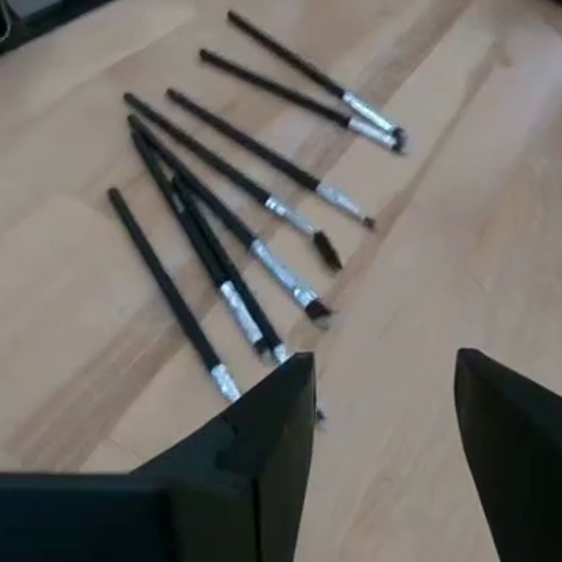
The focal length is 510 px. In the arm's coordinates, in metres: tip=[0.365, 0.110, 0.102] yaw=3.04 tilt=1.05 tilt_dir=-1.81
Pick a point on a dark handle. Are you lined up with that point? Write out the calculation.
Dark handle: pixel (181, 311)
Where the gripper would land if lowered straight down: (297, 499)
Error right in the picture ≈ -0.055 m
Error up in the picture ≈ 0.072 m
Picture right, in the arm's axes = (cos(yaw), sin(yaw)) = (cos(3.04), sin(3.04)) = (-0.995, 0.101)
Picture up, in the arm's axes = (-sin(yaw), cos(yaw)) = (-0.101, -0.995)
Move = error right × picture right + error up × picture up = -0.055 × (-0.995, 0.101) + 0.072 × (-0.101, -0.995) = (0.047, -0.077) m
Target = tip + move = (0.365, 0.110) + (0.047, -0.077) = (0.412, 0.033) m
Length of the move = √(0.047² + (-0.077)²) = 0.090 m
Lined up (within 0.02 m)? 0.090 ≥ 0.02, so no
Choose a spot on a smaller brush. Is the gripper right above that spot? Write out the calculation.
Smaller brush: pixel (295, 288)
Where the gripper would land if lowered straight down: (297, 499)
Error right in the picture ≈ -0.005 m
Error up in the picture ≈ 0.092 m
Picture right, in the arm's axes = (cos(yaw), sin(yaw)) = (cos(3.04), sin(3.04)) = (-0.995, 0.101)
Picture up, in the arm's axes = (-sin(yaw), cos(yaw)) = (-0.101, -0.995)
Move = error right × picture right + error up × picture up = -0.005 × (-0.995, 0.101) + 0.092 × (-0.101, -0.995) = (-0.004, -0.092) m
Target = tip + move = (0.365, 0.110) + (-0.004, -0.092) = (0.361, 0.018) m
Length of the move = √((-0.004)² + (-0.092)²) = 0.092 m
Lined up (within 0.02 m)? 0.092 ≥ 0.02, so no
